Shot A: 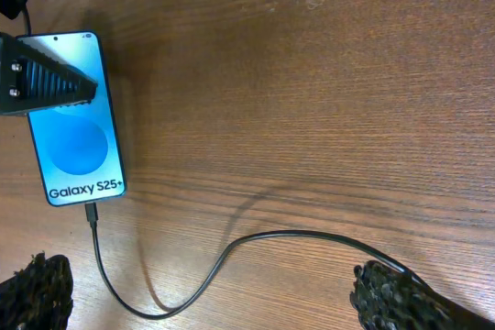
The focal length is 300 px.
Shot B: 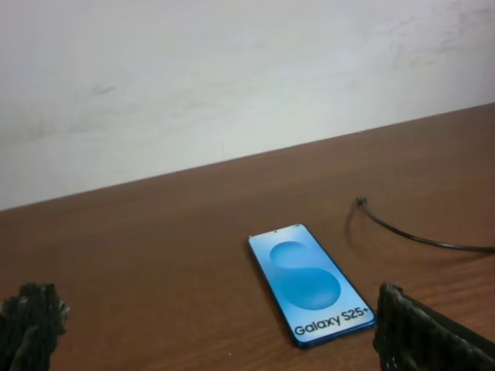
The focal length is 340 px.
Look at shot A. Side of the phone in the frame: left.
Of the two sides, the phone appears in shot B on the right.
